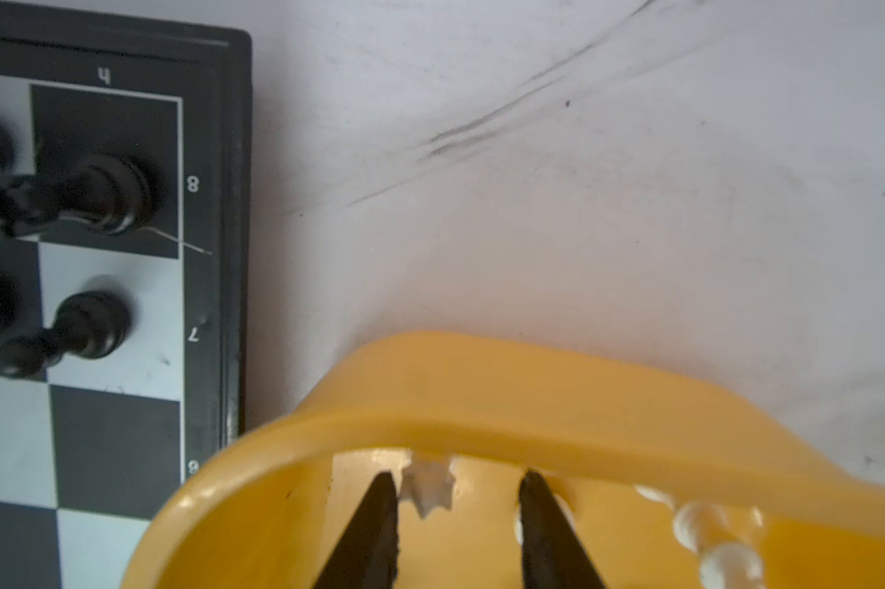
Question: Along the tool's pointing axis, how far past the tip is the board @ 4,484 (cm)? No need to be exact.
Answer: About 2 cm.

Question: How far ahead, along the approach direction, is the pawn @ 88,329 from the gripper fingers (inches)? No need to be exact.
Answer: About 1 in.

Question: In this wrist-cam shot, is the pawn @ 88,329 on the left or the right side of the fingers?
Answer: Left.

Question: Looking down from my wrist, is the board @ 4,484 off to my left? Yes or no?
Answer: Yes.

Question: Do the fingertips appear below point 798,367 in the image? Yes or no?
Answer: Yes.

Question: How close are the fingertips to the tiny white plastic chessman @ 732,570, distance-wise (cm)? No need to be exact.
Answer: About 6 cm.

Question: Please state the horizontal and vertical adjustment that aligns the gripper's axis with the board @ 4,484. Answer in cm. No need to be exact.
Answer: 12 cm to the left; 2 cm down.

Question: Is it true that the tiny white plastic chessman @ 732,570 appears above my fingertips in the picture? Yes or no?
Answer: No.

